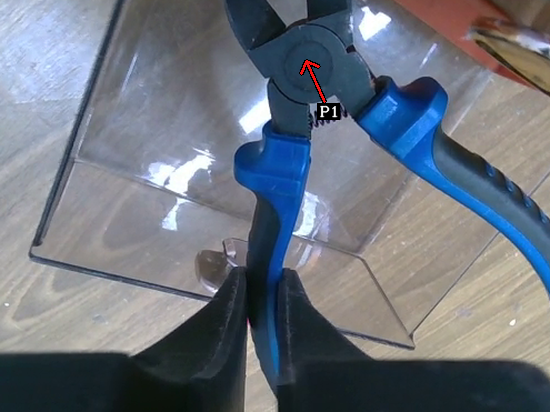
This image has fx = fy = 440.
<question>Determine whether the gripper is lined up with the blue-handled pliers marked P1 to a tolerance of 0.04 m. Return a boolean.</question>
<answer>False</answer>
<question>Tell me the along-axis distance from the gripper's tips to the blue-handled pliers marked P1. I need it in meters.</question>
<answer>0.01 m.</answer>
